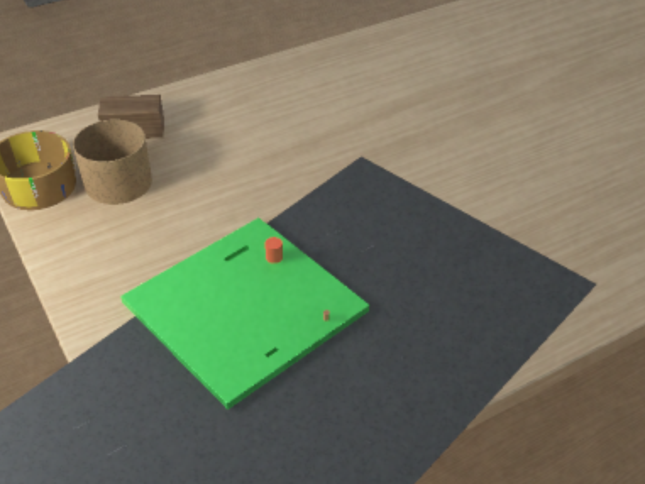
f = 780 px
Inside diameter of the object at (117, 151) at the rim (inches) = 3.1 inches
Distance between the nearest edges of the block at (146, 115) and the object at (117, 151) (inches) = 1.8 inches
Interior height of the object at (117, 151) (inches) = 2.3 inches
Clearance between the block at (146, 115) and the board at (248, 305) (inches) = 8.1 inches
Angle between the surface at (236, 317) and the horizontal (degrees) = 0°
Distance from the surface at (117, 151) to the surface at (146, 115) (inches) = 2.4 inches
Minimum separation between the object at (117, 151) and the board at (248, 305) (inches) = 5.0 inches
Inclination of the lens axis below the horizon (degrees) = 43°
